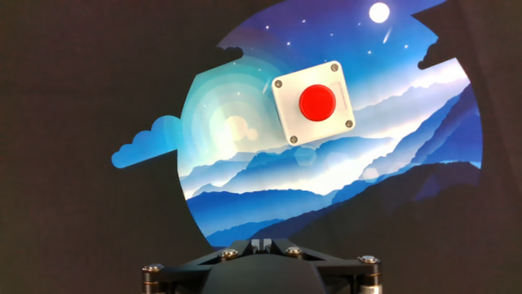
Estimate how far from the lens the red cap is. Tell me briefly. About 33.9 centimetres from the camera.
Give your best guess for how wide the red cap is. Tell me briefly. Maybe 3.3 centimetres.
